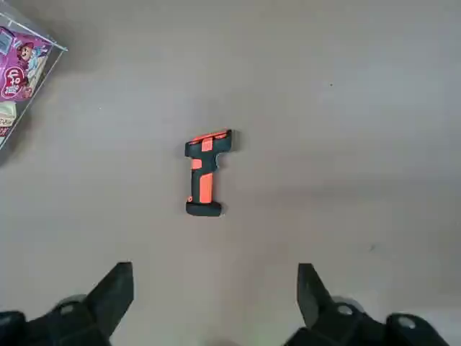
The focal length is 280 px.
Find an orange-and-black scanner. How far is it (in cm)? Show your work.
Pixel: (202, 149)
Edge pixels: (208, 134), (208, 215)
Size in the image = 215 - 134 = 81 px
Actual size ≈ 18.4 cm
Distance = focal length * actual size / size in the image = 280 * 18.4 / 81 = 63.6 cm
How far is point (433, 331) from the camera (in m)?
0.087
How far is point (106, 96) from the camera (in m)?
0.602
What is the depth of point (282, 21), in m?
0.576
